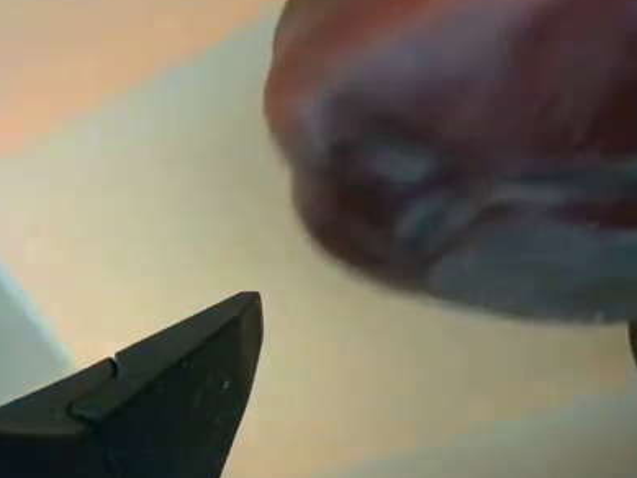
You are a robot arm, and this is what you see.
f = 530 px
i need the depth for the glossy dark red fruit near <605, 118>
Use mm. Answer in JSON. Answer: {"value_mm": 61}
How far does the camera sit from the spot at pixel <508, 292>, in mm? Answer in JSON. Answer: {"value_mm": 81}
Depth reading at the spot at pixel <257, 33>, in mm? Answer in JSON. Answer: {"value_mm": 121}
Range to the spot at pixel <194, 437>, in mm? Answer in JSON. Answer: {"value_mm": 84}
